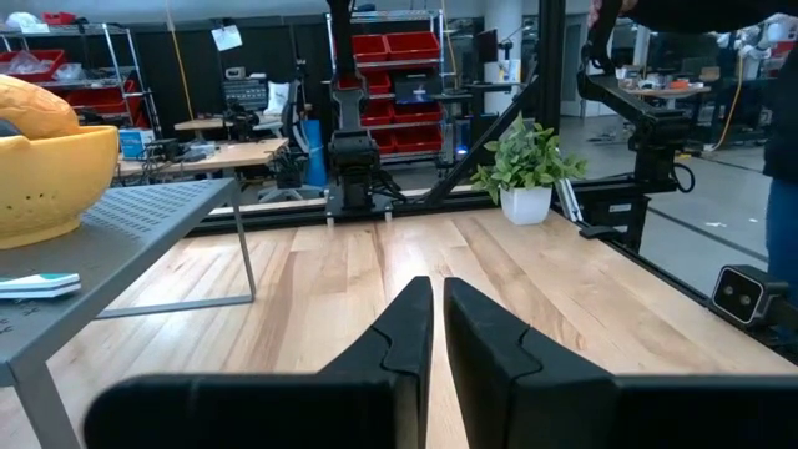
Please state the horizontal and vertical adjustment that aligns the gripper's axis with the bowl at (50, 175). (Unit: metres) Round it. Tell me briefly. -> 0.24 m left and 0.00 m up, roughly.
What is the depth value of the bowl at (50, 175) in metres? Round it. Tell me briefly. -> Estimated at 0.26 m.
